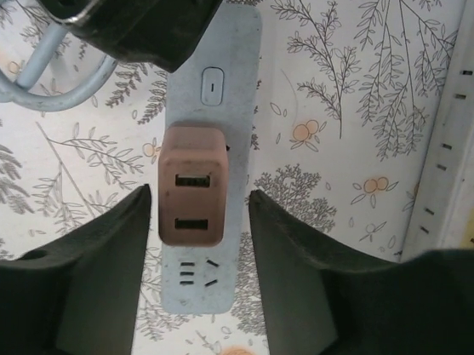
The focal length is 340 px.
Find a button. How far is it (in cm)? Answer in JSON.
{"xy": [214, 76], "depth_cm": 16.0}
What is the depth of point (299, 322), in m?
0.07
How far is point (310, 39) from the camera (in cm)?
18.6
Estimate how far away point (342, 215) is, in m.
0.22
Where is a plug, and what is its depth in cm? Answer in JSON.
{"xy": [193, 162], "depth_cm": 12.6}
